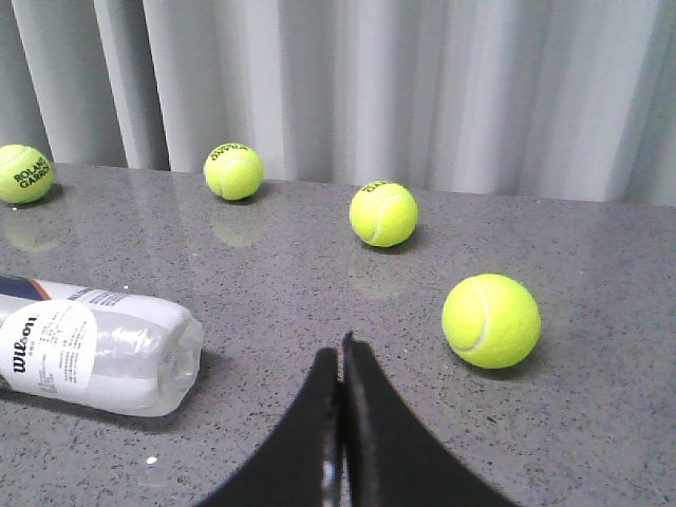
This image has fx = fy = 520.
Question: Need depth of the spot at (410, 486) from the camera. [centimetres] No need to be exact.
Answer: About 6 cm.

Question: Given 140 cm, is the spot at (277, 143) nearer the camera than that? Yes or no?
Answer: Yes.

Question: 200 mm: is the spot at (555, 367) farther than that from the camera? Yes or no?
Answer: Yes.

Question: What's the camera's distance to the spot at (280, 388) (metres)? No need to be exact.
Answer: About 0.36 m.

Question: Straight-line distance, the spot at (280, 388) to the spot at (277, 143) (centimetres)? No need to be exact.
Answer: About 38 cm.

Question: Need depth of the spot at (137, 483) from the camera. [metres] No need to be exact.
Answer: About 0.29 m.

